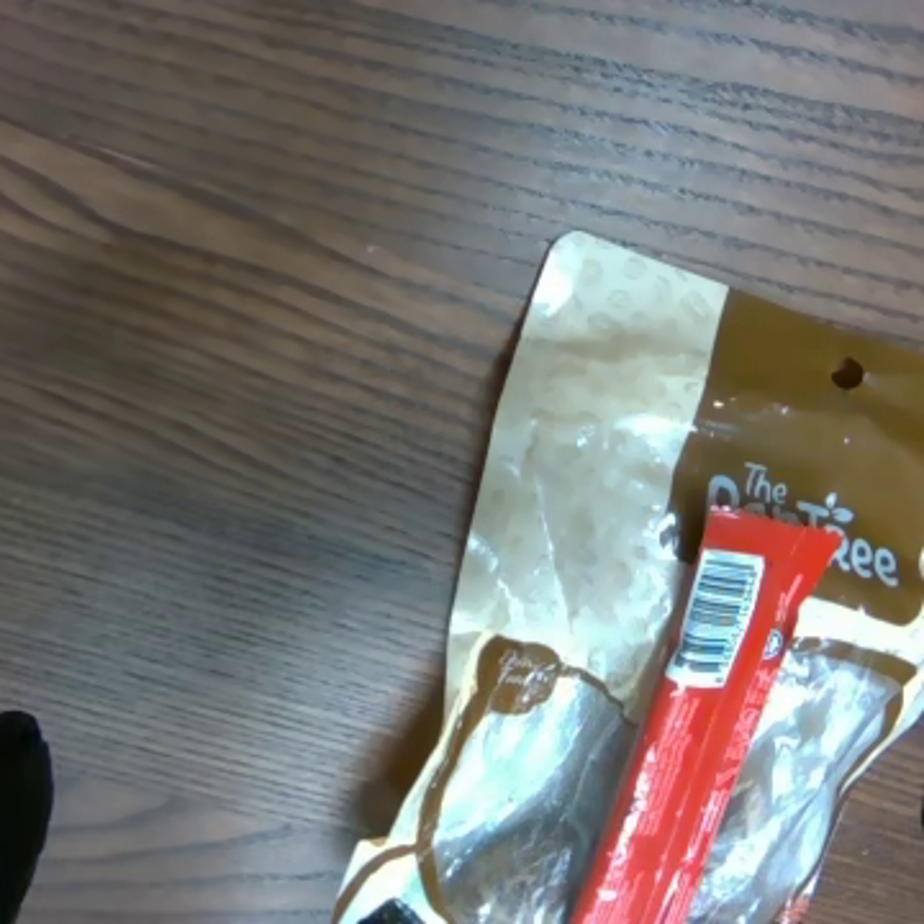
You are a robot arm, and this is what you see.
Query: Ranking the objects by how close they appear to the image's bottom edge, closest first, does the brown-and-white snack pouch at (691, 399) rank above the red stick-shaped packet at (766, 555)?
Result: No
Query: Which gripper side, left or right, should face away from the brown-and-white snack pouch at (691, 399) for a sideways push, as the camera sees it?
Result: Left
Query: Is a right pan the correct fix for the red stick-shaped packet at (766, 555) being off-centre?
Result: Yes
